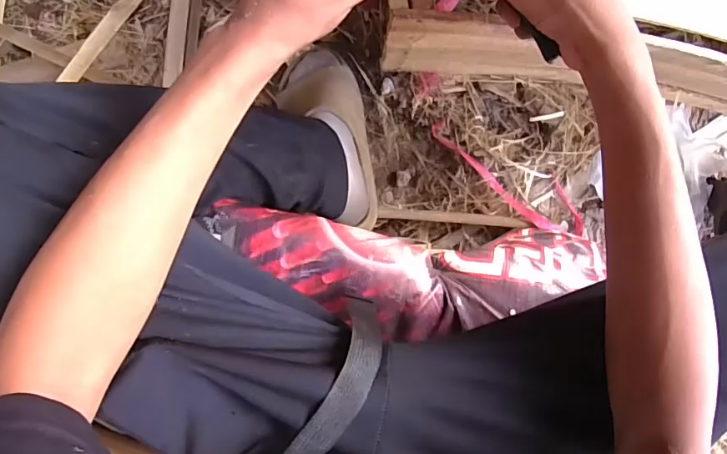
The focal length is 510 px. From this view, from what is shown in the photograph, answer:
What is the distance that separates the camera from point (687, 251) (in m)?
0.249

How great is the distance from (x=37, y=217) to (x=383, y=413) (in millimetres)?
252

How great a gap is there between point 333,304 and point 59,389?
27.8cm

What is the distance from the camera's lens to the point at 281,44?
29.2 centimetres

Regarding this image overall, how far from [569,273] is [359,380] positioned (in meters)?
0.281

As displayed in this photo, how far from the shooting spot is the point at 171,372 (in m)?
0.292

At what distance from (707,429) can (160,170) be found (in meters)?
0.359

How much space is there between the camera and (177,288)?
1.039 ft

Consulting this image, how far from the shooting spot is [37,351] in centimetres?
21.2

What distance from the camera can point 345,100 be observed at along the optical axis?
0.637m

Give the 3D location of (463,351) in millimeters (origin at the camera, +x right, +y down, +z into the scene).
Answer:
(70, 84, 342)

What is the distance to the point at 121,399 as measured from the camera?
0.969ft

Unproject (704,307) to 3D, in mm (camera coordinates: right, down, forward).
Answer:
(204, 39, 251)

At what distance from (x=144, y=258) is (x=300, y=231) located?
203 millimetres

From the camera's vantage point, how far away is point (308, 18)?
28.7 cm

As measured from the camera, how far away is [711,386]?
0.824 feet

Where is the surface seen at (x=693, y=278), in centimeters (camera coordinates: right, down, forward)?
(19.1, 2.3, 24.8)
